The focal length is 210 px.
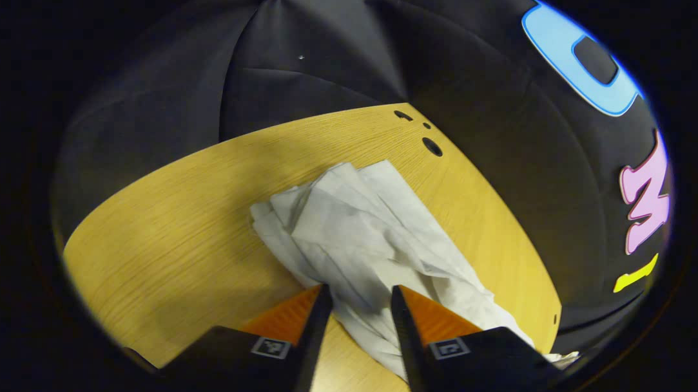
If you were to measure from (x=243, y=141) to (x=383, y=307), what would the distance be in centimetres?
21.4

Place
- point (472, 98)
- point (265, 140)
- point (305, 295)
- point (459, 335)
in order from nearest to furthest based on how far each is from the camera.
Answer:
1. point (459, 335)
2. point (305, 295)
3. point (265, 140)
4. point (472, 98)

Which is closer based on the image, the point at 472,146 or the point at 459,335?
the point at 459,335

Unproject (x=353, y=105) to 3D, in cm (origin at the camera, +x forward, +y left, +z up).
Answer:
(51.1, -0.9, 28.1)

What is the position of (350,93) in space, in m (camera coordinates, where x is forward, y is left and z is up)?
(0.478, -0.001, 0.304)

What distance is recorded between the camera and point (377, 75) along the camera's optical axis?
0.435 meters

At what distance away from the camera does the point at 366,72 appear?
427 millimetres

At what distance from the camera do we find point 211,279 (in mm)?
104

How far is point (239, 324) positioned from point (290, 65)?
1.741 ft

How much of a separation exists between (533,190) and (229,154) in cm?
56.0

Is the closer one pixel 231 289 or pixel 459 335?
pixel 459 335

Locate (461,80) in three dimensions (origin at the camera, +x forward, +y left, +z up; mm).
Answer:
(328, -236, 286)

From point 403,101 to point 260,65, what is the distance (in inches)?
15.26

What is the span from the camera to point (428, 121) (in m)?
0.475

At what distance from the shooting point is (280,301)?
11.8cm

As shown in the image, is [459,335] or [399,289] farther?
[399,289]

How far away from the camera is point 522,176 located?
0.345 m

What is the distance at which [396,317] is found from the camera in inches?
4.03

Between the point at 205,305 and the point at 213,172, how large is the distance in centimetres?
12.2

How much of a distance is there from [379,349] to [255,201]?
0.543 ft

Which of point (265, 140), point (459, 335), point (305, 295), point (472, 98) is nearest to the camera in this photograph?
point (459, 335)

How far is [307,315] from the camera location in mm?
84

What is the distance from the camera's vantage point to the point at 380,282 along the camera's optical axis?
0.442 ft
